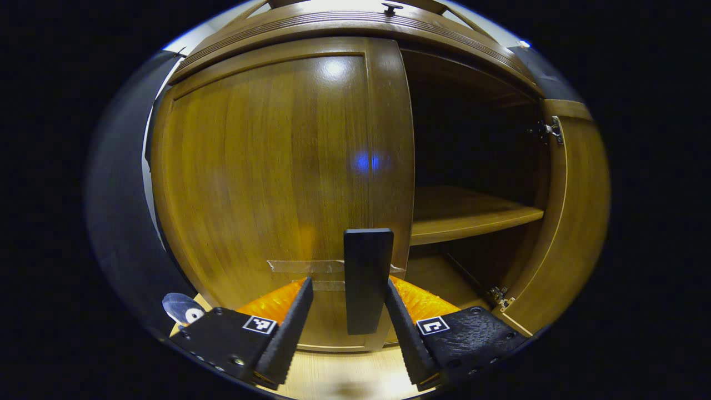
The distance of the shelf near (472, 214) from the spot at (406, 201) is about 11 centimetres.
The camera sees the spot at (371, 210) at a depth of 12 centimetres.
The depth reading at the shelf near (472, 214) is 17 centimetres.
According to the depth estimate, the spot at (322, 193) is 12 centimetres from the camera.
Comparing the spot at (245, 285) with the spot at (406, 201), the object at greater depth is the spot at (245, 285).
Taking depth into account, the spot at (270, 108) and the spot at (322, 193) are 8 centimetres apart.
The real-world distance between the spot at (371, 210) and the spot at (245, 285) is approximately 16 centimetres.
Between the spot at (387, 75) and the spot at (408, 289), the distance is 17 centimetres.
